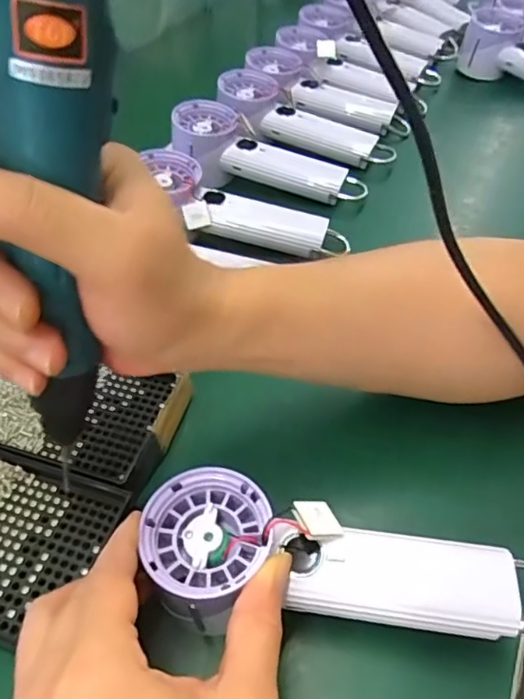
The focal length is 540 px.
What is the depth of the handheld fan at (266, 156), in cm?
53.2
